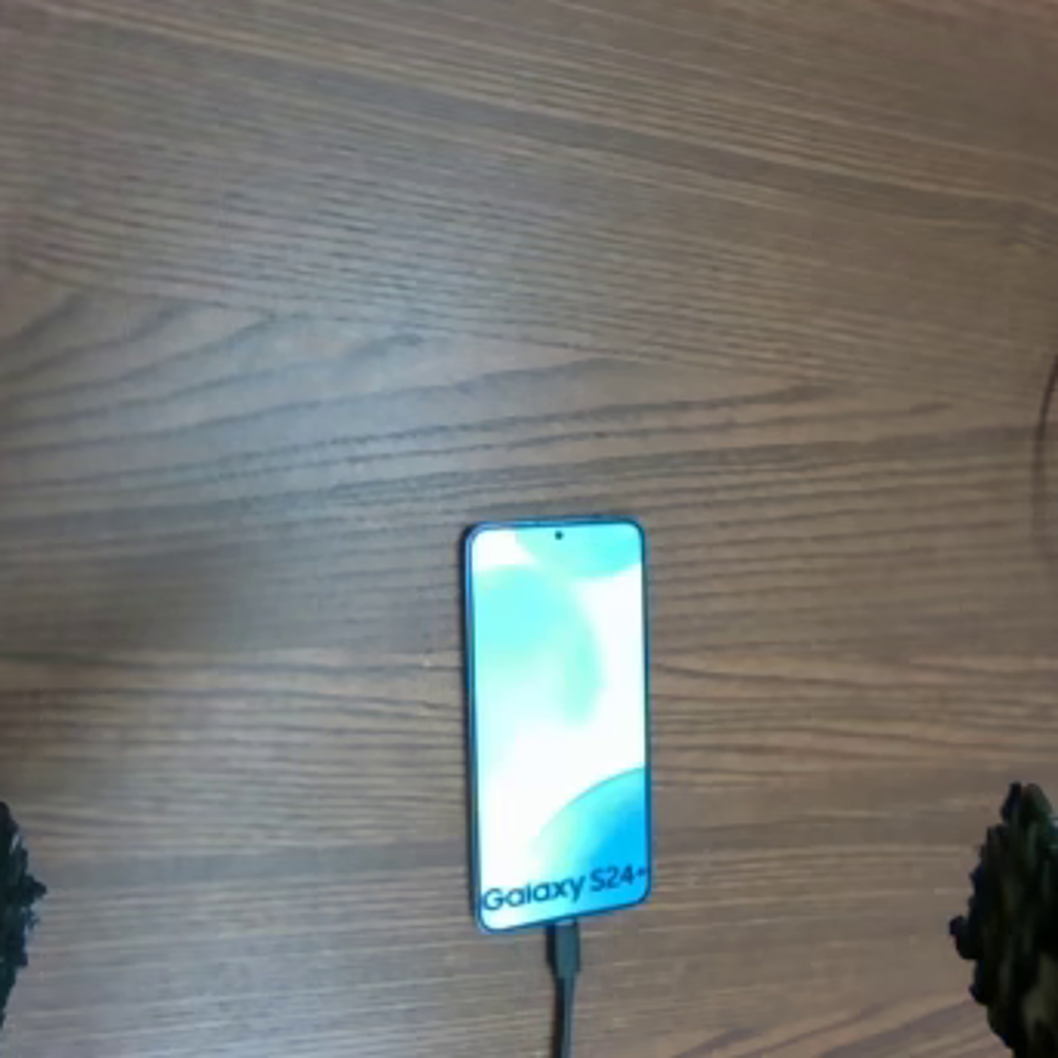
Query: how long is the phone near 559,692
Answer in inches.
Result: 6.2in
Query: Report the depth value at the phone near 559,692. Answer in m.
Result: 0.393m
